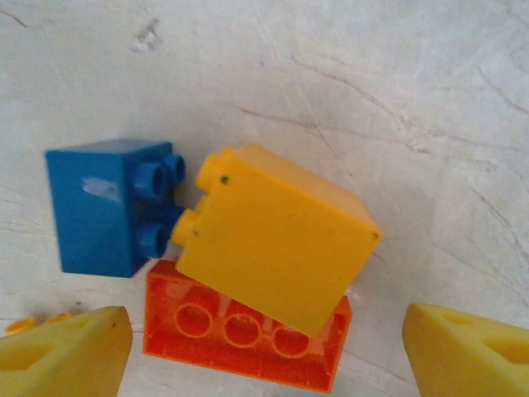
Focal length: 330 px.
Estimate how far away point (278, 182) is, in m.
0.07
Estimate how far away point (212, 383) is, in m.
0.13
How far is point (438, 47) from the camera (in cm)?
8.7
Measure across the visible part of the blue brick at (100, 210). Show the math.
Real size ~ 3.4 cm
Edges: (53, 218), (174, 200)
Size in the image = sqrt((174 - 53)**2 + (218 - 200)**2) = 122 px
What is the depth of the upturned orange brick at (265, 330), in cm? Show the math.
Real size ~ 6.3 cm
Edges: (145, 306), (343, 346)
Size in the image = sqrt((343 - 145)**2 + (346 - 306)**2) = 202 px
Distance = focal length * real size / size in the image = 330 * 6.3 / 202 = 10.3 cm
